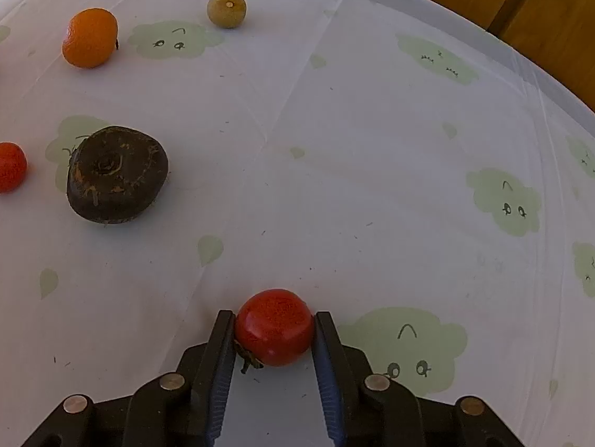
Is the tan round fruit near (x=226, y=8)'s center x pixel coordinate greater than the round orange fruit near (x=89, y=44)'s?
yes

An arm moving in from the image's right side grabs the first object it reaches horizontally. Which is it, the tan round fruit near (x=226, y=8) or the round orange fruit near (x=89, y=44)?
the tan round fruit

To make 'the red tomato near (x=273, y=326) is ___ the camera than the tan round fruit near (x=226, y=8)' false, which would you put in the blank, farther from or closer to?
farther from

